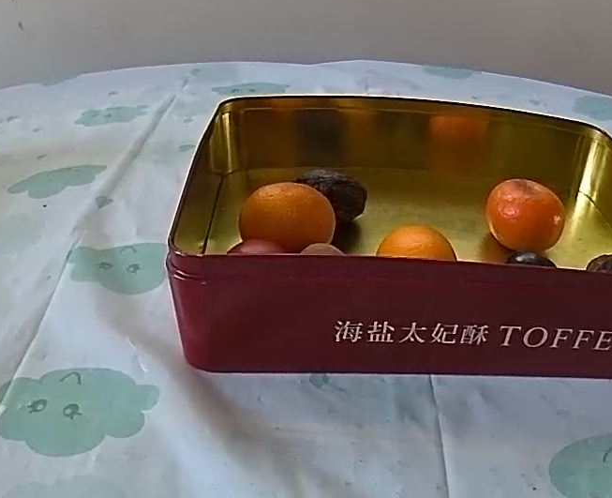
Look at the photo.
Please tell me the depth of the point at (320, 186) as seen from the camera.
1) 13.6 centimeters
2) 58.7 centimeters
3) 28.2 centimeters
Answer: 3
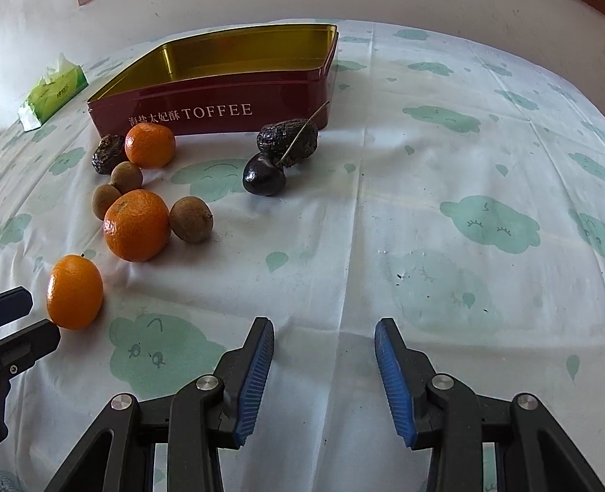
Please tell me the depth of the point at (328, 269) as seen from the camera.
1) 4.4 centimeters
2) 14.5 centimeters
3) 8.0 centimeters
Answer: 2
